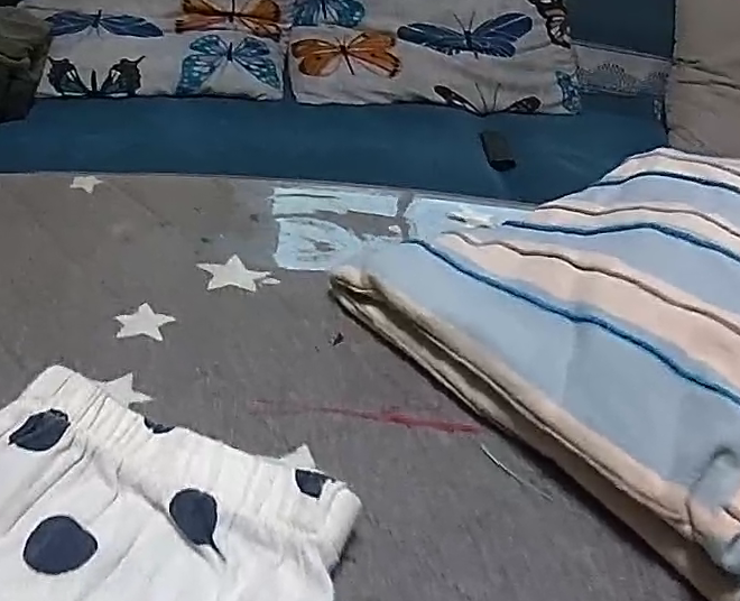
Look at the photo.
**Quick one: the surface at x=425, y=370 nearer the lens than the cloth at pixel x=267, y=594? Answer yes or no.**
No

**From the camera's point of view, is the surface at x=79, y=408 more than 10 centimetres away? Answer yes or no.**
Yes

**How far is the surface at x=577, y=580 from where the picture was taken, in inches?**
Roughly 9.0 inches from the viewpoint.

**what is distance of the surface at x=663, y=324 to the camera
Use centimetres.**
I'd say 27.0 centimetres.

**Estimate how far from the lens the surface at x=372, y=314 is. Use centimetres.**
32.2 centimetres.

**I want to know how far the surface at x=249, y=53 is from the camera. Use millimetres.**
Roughly 1624 millimetres from the viewpoint.

